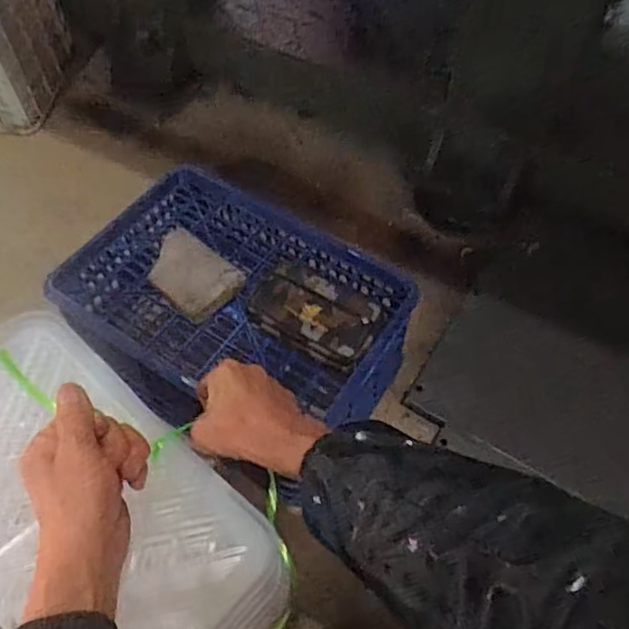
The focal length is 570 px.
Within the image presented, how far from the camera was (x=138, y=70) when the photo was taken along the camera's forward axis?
4.260 ft

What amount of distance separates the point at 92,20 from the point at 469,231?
1039 millimetres

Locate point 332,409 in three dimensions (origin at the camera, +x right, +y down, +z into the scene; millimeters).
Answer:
(23, 122, 725)

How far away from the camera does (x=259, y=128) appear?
4.290 feet

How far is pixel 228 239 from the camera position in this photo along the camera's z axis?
91.0 cm

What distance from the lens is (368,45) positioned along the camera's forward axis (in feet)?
3.83

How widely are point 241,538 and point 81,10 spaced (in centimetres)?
139.2

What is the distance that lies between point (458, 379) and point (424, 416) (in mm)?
82

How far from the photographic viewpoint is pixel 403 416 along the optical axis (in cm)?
90.9

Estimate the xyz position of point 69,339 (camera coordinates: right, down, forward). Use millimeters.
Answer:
(-218, 22, 503)

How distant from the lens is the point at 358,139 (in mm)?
1210

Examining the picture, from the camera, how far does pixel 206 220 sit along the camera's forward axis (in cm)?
92.7

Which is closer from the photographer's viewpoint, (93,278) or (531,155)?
(93,278)

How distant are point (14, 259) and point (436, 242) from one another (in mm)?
794

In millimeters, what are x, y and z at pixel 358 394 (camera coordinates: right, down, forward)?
(59, 108, 759)

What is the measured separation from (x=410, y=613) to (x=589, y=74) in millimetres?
1057

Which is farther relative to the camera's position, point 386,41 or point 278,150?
point 278,150

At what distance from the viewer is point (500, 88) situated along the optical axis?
0.99 metres

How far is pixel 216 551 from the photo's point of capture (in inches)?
16.36

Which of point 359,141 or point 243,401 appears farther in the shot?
point 359,141

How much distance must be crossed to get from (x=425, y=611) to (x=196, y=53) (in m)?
1.28

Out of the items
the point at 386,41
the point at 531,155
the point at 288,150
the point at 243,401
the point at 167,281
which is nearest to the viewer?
the point at 243,401

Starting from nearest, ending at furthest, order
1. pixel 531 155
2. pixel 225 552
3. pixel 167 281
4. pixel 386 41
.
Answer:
pixel 225 552, pixel 167 281, pixel 531 155, pixel 386 41
